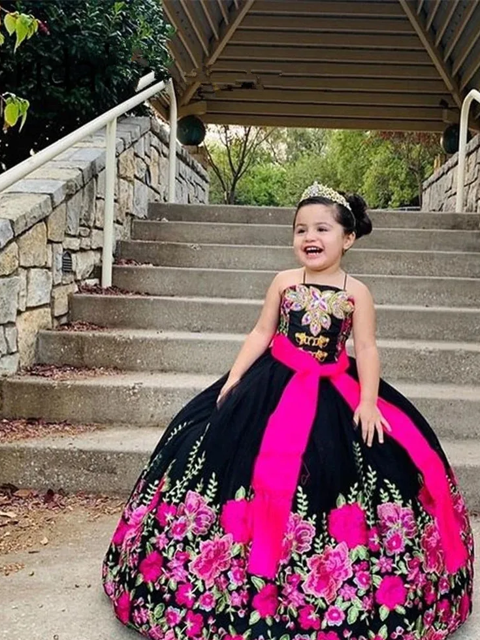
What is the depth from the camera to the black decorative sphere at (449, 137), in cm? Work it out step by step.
Opposite edges: (451, 124), (449, 155)
True span across the line of sight ≈ 35.1 cm
Apparent span = √((451 − 449)² + (155 − 124)²) = 31 px
Focal length ≈ 690 px
Distance = focal length × true span / apparent span = 690 × 35.1 / 31 = 781.3 cm
